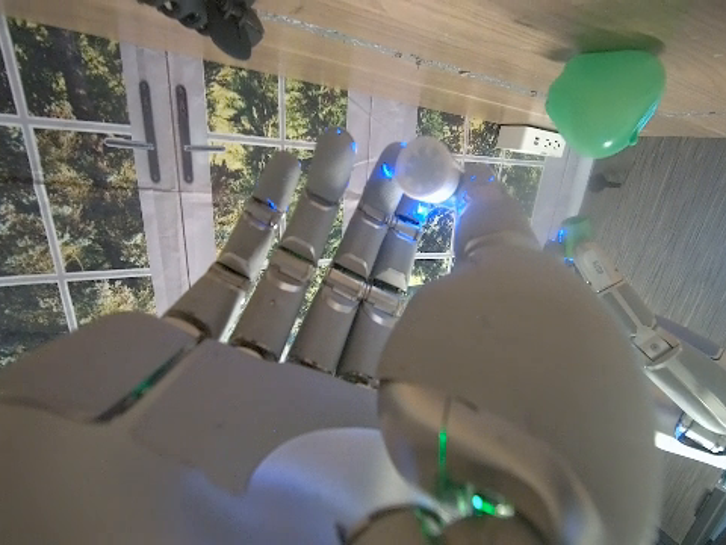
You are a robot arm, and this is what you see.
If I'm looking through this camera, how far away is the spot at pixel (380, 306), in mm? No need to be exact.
124

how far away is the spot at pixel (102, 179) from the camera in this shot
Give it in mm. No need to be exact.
476

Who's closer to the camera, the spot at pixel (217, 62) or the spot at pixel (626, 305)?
spot at pixel (626, 305)

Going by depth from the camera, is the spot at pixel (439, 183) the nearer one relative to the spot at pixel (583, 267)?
Yes.

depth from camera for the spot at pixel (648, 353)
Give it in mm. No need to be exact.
199

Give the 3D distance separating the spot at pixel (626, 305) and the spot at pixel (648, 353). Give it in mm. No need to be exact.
28

